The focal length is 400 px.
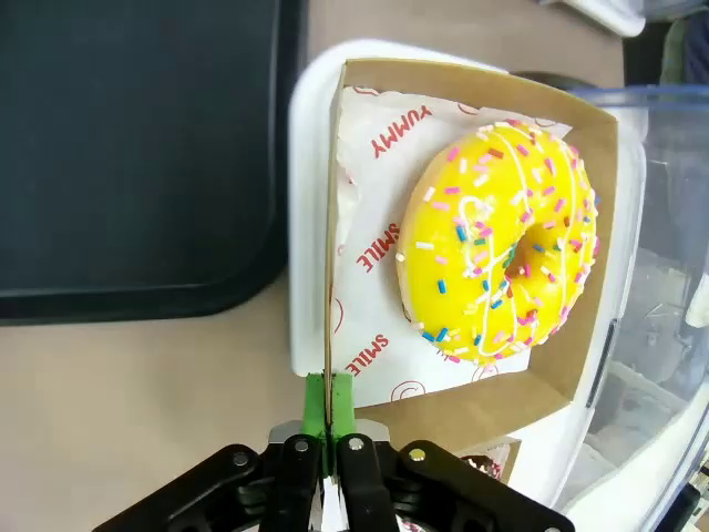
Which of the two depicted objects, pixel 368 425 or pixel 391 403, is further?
pixel 391 403

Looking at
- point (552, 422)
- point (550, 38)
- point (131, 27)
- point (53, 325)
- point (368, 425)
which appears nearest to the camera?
point (368, 425)

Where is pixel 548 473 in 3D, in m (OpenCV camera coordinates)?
(0.224, 0.231, 0.386)

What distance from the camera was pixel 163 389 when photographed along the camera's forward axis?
0.22 m

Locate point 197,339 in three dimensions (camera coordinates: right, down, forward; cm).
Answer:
(-9.1, 3.8, 21.8)

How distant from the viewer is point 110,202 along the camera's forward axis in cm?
18.1

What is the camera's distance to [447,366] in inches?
6.80

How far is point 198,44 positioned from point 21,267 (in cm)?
15.7

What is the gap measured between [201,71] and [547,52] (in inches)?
9.47

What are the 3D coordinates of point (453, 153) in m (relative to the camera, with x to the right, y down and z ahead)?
(0.030, -0.037, 0.117)

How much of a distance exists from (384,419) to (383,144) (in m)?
0.11

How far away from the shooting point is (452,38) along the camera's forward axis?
0.22m

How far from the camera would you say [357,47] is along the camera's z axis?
17.7 cm

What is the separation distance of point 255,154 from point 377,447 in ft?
0.52

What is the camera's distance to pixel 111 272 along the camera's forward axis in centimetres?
19.0

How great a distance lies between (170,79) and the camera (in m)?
0.17

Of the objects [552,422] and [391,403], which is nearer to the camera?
[391,403]

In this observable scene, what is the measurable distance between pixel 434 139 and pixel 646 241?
286 mm

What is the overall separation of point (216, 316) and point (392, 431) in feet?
0.40

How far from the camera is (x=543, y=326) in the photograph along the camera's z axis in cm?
13.6

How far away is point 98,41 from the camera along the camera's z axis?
0.501ft

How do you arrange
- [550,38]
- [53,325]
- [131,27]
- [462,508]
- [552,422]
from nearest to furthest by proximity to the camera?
1. [462,508]
2. [131,27]
3. [53,325]
4. [550,38]
5. [552,422]

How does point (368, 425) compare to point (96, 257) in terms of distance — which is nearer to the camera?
point (368, 425)
